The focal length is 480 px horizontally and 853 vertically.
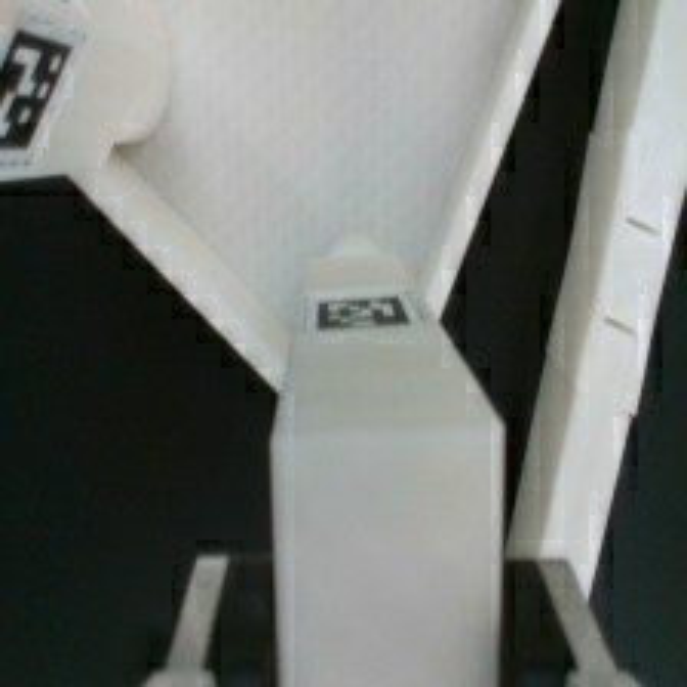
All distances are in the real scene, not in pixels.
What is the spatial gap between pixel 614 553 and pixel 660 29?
0.118 m

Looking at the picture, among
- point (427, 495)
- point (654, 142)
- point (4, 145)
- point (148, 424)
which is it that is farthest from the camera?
point (148, 424)

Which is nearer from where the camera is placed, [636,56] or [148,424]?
[636,56]

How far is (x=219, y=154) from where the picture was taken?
0.191 metres

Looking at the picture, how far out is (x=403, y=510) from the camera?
68 millimetres

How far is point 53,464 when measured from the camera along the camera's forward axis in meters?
0.211

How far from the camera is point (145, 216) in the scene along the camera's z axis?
174mm

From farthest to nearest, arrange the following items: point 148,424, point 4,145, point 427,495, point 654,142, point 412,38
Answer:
point 148,424
point 412,38
point 654,142
point 4,145
point 427,495

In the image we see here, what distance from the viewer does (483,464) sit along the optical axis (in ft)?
0.221

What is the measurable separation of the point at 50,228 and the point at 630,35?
224 millimetres

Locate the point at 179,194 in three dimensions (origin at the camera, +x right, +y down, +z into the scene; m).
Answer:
(-0.067, -0.032, 0.193)

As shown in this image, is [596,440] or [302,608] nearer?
[302,608]

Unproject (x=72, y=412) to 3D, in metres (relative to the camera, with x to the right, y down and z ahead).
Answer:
(-0.118, 0.018, 0.208)

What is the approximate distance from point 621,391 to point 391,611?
0.133 metres

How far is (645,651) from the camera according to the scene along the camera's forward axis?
0.208 meters

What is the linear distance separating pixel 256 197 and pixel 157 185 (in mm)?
39

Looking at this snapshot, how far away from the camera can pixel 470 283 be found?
7.61 inches

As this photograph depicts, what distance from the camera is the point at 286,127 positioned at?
0.188 m

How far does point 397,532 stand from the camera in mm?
68

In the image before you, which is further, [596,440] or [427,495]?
[596,440]

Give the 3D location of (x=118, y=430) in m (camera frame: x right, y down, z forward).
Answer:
(-0.098, 0.022, 0.207)

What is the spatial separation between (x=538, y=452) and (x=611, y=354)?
35 millimetres

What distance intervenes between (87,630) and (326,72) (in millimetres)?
175
